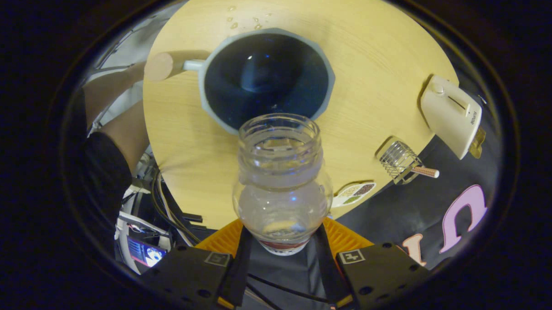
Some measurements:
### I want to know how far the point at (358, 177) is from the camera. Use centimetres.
39.3 centimetres

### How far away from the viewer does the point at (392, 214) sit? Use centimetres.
53.2 centimetres

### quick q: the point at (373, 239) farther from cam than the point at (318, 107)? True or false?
true

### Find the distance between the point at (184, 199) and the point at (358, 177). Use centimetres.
52.7 centimetres

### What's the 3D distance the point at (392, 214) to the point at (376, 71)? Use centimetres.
76.1 centimetres

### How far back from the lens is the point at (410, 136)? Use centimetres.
28.6 centimetres

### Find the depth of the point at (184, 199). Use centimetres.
36.7 centimetres

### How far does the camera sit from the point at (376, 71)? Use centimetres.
17.0 centimetres

